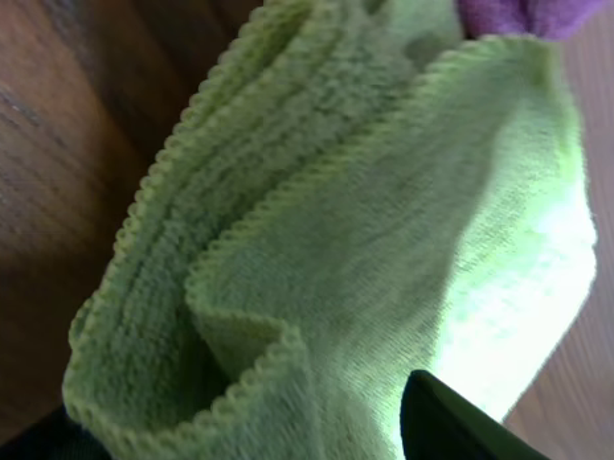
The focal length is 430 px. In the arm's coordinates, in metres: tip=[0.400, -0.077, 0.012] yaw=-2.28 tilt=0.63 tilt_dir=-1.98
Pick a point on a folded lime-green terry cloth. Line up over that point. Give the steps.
Folded lime-green terry cloth: at (369, 238)
Spot straight below the gripper: (262, 390)
Gap right in the image ≈ 0.022 m
Gap up in the image ≈ 0.033 m
Image right, in the arm's axes = (cos(yaw), sin(yaw)) = (cos(-2.28), sin(-2.28)) = (-0.651, -0.759)
Image up, in the arm's axes = (-sin(yaw), cos(yaw)) = (0.759, -0.651)
Move = gap right × image right + gap up × image up = 0.022 × (-0.651, -0.759) + 0.033 × (0.759, -0.651) = (0.011, -0.038) m
New position = tip + move = (0.400, -0.077) + (0.011, -0.038) = (0.411, -0.115) m
Distance to move = √(0.011² + (-0.038)²) = 0.040 m
Already lined up (within 0.02 m)? 0.040 ≥ 0.02, so no
